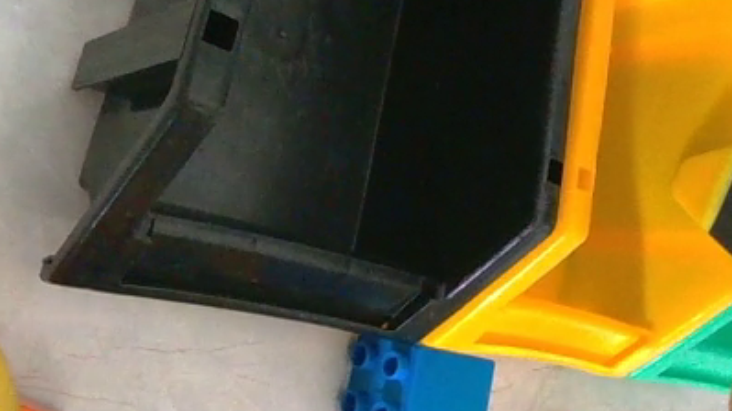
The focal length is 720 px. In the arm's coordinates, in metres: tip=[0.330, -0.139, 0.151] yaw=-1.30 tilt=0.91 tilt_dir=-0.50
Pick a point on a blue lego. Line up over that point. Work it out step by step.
Blue lego: pixel (415, 397)
Going straight down, the gripper lands at: (39, 296)
Error right in the image ≈ 0.107 m
Error up in the image ≈ -0.037 m
Image right, in the arm's axes = (cos(yaw), sin(yaw)) = (cos(-1.30), sin(-1.30)) = (0.267, -0.964)
Image up, in the arm's axes = (-sin(yaw), cos(yaw)) = (0.964, 0.267)
Move = error right × image right + error up × image up = 0.107 × (0.267, -0.964) + (-0.037) × (0.964, 0.267) = (-0.007, -0.113) m
Target = tip + move = (0.330, -0.139) + (-0.007, -0.113) = (0.323, -0.252) m
Length of the move = √((-0.007)² + (-0.113)²) = 0.113 m
Lined up before moving (within 0.02 m)? 0.113 ≥ 0.02, so no
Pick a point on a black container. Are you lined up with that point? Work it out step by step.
Black container: pixel (336, 72)
Going straight down, the gripper lands at: (39, 296)
Error right in the image ≈ 0.095 m
Error up in the image ≈ 0.071 m
Image right, in the arm's axes = (cos(yaw), sin(yaw)) = (cos(-1.30), sin(-1.30)) = (0.267, -0.964)
Image up, in the arm's axes = (-sin(yaw), cos(yaw)) = (0.964, 0.267)
Move = error right × image right + error up × image up = 0.095 × (0.267, -0.964) + 0.071 × (0.964, 0.267) = (0.094, -0.073) m
Target = tip + move = (0.330, -0.139) + (0.094, -0.073) = (0.424, -0.212) m
Length of the move = √(0.094² + (-0.073)²) = 0.119 m
Lined up (within 0.02 m)? 0.119 ≥ 0.02, so no
